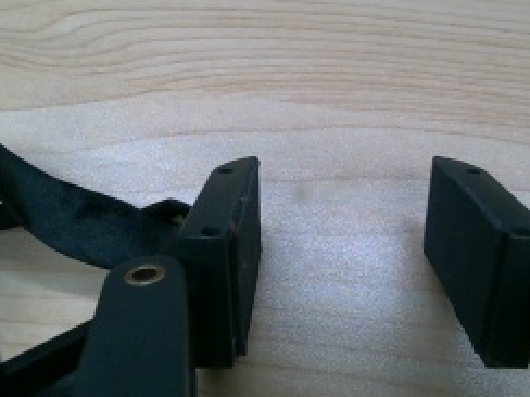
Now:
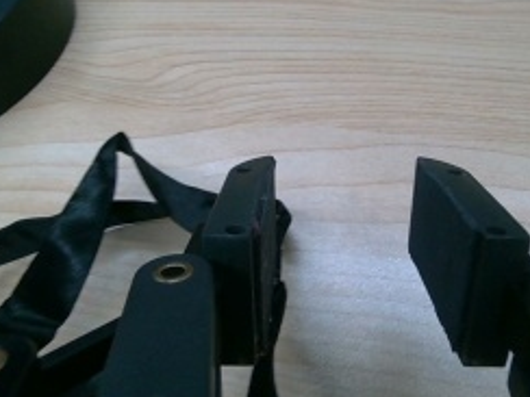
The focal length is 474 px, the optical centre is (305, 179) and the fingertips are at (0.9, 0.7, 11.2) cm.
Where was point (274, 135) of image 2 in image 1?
[198, 109]
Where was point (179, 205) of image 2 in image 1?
[41, 207]
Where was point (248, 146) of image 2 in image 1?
[162, 124]
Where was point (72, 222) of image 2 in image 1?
out of view
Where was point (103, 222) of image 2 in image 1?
out of view
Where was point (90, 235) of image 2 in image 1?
out of view
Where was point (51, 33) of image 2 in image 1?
out of view
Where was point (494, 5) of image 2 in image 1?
out of view
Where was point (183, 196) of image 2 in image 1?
[51, 194]
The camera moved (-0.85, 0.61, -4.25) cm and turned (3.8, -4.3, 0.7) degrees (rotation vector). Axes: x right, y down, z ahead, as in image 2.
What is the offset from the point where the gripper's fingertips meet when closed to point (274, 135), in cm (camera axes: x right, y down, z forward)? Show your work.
Same point in image 1: (198, 109)
Lens distortion: small
Without the rotation = (198, 109) rotated by (-3.8, 4.3, -0.7) degrees = (235, 143)
Parallax in x = 235 - 274 = -39 px
Pixels from centre = 235 - 305 = -70 px
Depth = (focal length * move right - pixels from centre * move ahead) / parallax = (474 * (-0.85) - (-70) * (-4.25)) / (-39) = (-402.9 - 297.5) / (-39) = -700.4 / (-39) = 18.0 cm
Right of the camera = (x - centre x) * depth / focal length = (274 - 305) * 18.0 / 474 = -1.2 cm
Down from the camera = (y - centre y) * depth / focal length = (135 - 179) * 18.0 / 474 = -1.7 cm
From the fingertips = (right, down, depth) - fingertips = (-1.2, -1.7, 18.0) - (0.9, 0.7, 11.2) = (-2.1, -2.4, 6.8) cm
If I closed now, would that point be between the fingertips? no
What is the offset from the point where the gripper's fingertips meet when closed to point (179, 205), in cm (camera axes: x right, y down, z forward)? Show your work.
Same point in image 1: (41, 207)
Lens distortion: small
Without the rotation = (41, 207) rotated by (-3.8, 4.3, -0.7) degrees = (85, 240)
Parallax in x = 85 - 179 = -94 px
Pixels from centre = 85 - 305 = -220 px
Depth = (focal length * move right - pixels from centre * move ahead) / parallax = (474 * (-0.85) - (-220) * (-4.25)) / (-94) = (-402.9 - 935) / (-94) = -1337.9 / (-94) = 14.2 cm
Right of the camera = (x - centre x) * depth / focal length = (179 - 305) * 14.2 / 474 = -3.8 cm
Down from the camera = (y - centre y) * depth / focal length = (205 - 179) * 14.2 / 474 = 0.8 cm
From the fingertips = (right, down, depth) - fingertips = (-3.8, 0.8, 14.2) - (0.9, 0.7, 11.2) = (-4.7, 0.1, 3.0) cm
If I closed now, would that point be between the fingertips? no
